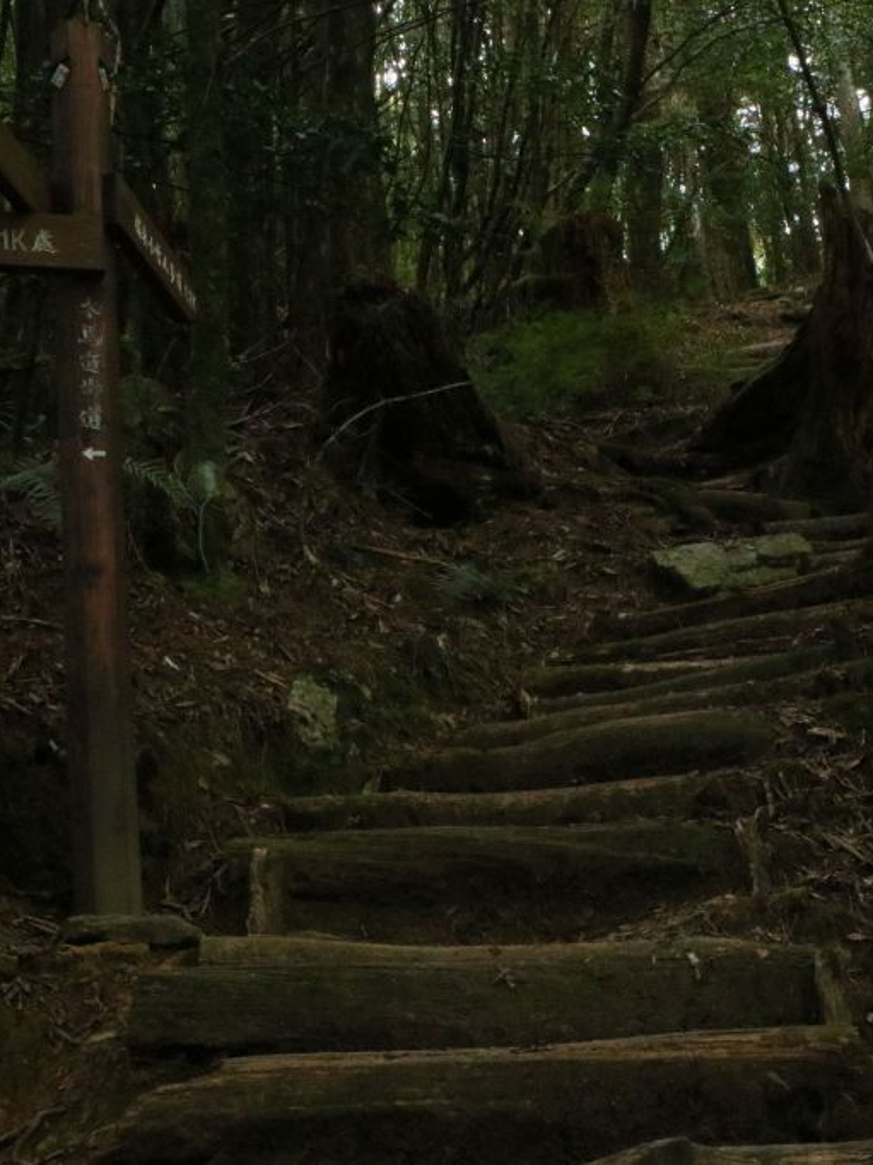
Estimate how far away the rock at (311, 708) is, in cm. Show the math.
Edge pixels: (311, 677), (311, 748)
Physical size ~ 29.9 cm
Size in the image = 748 - 677 = 71 px
Focal length ~ 1380 px
Distance = focal length * physical size / size in the image = 1380 * 29.9 / 71 = 581.2 cm
